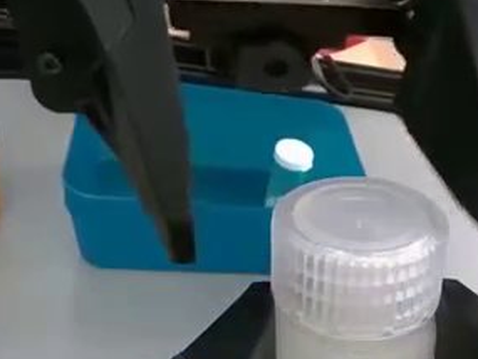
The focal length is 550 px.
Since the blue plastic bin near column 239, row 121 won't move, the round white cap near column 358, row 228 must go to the left in the image to meet it.
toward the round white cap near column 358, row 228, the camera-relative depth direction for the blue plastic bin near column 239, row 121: closer
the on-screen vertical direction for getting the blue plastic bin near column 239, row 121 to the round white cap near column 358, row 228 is down
